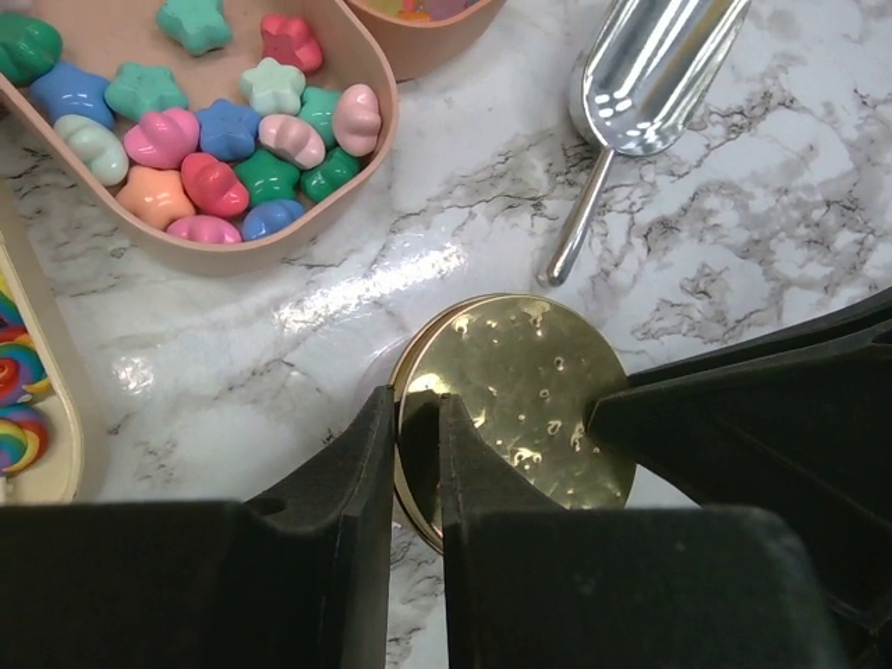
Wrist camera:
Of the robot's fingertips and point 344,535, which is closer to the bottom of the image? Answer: Point 344,535 is closer to the bottom edge than the robot's fingertips.
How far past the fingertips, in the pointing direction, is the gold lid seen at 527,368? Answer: 1.8cm more.
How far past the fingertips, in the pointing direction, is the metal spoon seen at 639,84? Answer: 17.2cm more.
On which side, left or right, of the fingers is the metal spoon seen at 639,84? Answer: right
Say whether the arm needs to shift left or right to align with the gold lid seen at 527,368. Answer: Right.
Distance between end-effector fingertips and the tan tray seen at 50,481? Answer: Around 12.1cm to the tan tray seen at 50,481.
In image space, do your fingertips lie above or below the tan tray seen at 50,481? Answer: In the 2D image, the fingertips are above the tan tray seen at 50,481.
